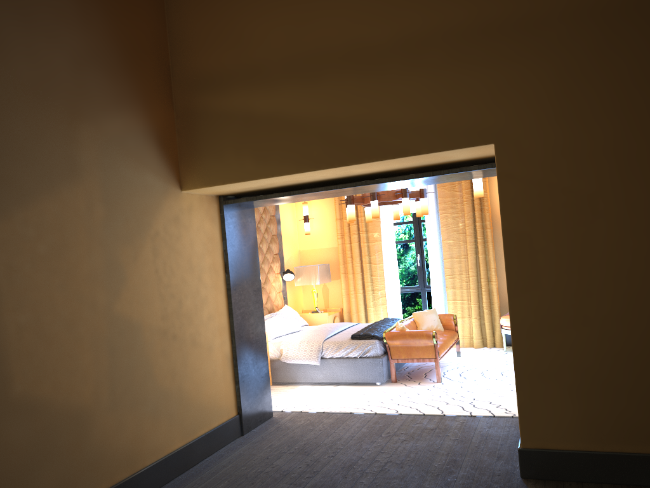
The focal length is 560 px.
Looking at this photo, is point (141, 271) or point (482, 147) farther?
point (141, 271)

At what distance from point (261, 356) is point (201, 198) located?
5.54ft

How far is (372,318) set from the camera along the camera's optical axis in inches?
349

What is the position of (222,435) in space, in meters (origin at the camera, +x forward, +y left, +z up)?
(4.85, 0.88, -1.55)

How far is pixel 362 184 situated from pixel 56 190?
2280 millimetres

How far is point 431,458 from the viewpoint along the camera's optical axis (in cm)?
418

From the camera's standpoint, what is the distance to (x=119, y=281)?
389 cm

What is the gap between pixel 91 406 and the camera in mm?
3573

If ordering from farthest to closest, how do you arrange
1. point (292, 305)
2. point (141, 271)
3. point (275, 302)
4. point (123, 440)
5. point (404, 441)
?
point (292, 305), point (275, 302), point (404, 441), point (141, 271), point (123, 440)

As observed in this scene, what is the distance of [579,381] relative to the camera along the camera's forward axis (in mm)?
3552

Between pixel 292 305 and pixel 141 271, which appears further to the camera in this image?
pixel 292 305

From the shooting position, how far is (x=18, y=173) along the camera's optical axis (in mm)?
3216

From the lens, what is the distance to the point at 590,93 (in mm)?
3474

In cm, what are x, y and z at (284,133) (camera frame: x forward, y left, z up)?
(426, 31, 92)

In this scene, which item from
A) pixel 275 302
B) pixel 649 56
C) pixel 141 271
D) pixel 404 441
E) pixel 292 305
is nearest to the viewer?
pixel 649 56

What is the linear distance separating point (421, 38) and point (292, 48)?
977mm

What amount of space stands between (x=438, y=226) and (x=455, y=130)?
15.9 ft

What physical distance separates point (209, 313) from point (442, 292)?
4569mm

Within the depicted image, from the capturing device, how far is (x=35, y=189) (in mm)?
3314

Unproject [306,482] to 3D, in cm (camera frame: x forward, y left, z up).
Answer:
(394, 13, -159)

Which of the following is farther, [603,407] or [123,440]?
[123,440]

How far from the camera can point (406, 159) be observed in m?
4.00

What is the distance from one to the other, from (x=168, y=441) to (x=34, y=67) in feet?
8.93
